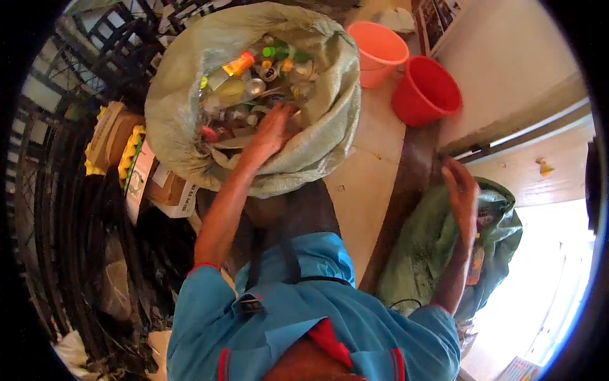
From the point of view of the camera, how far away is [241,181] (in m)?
0.353

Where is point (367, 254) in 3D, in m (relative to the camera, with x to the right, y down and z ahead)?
(0.278, 0.297, 0.780)

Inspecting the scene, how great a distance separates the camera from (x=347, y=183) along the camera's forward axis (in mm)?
836

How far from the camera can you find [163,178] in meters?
0.563

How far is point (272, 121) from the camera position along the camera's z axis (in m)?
0.365

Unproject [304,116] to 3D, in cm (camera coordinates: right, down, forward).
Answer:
(0.1, -14.8, 39.4)

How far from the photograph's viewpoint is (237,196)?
351 millimetres

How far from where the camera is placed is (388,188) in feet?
2.768

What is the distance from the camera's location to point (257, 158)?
0.356 m

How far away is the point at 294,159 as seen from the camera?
1.280ft

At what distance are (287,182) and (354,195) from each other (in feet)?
1.466

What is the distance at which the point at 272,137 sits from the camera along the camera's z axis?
0.360m

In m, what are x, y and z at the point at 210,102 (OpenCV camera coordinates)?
(-0.289, -0.260, 0.516)
